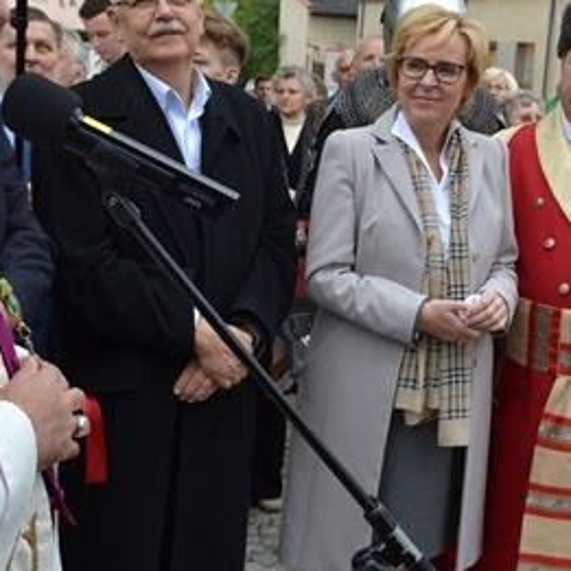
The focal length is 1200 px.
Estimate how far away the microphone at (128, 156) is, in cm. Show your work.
Edges: (12, 82), (217, 207)
Physical size parallel to the image plane ≈ 38.9 cm
Size in pixels = √((217 − 12)² + (207 − 82)²) = 240 px
Distance = focal length × physical size ÷ size in pixels = 1200 × 38.9 ÷ 240 = 194.5 cm
